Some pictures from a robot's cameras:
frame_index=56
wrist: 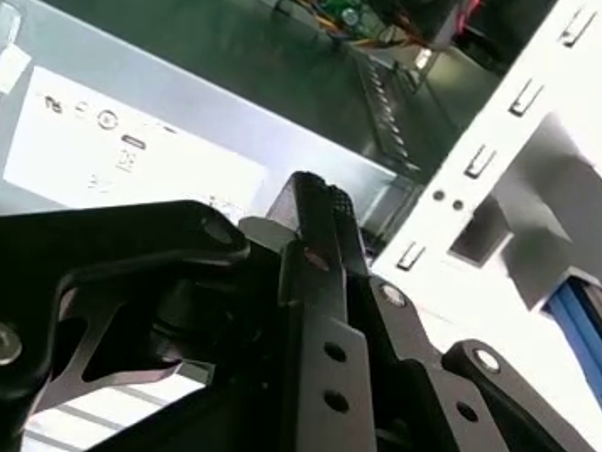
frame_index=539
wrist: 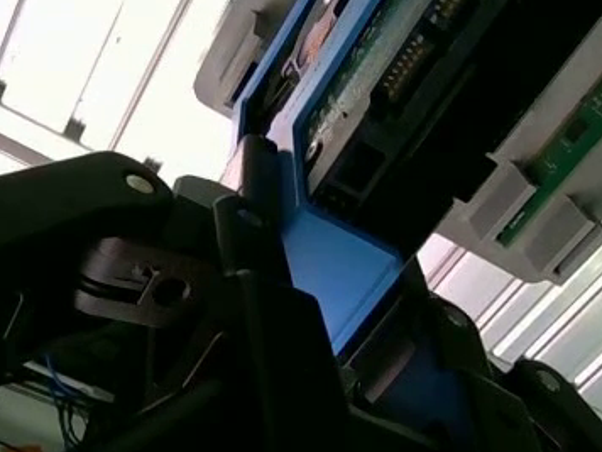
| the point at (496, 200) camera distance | 32 cm |
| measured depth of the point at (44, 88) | 31 cm |
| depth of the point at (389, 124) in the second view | 12 cm |
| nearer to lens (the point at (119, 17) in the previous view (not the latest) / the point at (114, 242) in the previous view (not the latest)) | the point at (114, 242) in the previous view (not the latest) |
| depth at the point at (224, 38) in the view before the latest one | 25 cm |
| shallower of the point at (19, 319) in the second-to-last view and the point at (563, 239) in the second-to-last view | the point at (19, 319) in the second-to-last view |
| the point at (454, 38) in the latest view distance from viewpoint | 11 cm |
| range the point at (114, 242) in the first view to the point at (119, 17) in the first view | 14 cm |
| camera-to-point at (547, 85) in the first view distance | 19 cm |
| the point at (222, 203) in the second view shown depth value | 12 cm |
